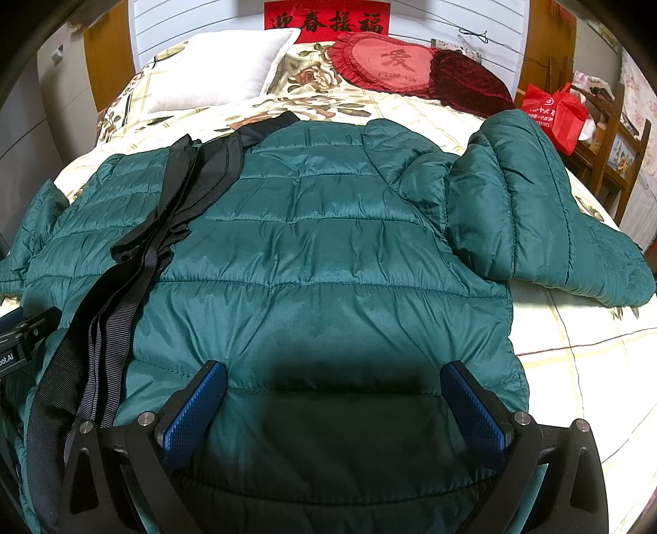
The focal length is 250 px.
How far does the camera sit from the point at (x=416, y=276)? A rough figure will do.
~124 millimetres
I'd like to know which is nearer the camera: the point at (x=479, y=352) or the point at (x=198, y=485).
the point at (x=198, y=485)
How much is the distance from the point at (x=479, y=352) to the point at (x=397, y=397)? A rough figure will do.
~46 millimetres
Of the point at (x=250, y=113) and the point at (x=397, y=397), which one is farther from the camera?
the point at (x=250, y=113)
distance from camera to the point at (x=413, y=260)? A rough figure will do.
~128 millimetres
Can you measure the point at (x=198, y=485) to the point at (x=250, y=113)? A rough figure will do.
~540 millimetres
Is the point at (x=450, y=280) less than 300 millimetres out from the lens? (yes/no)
yes
